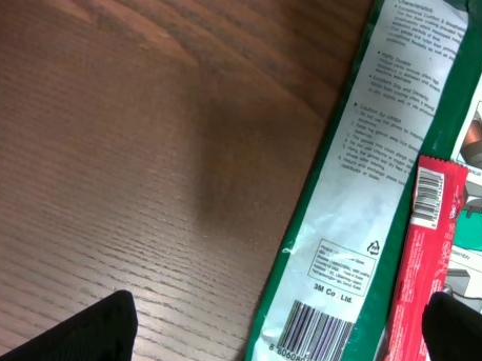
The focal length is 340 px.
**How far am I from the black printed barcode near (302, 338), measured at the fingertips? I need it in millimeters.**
I estimate 108 millimeters.

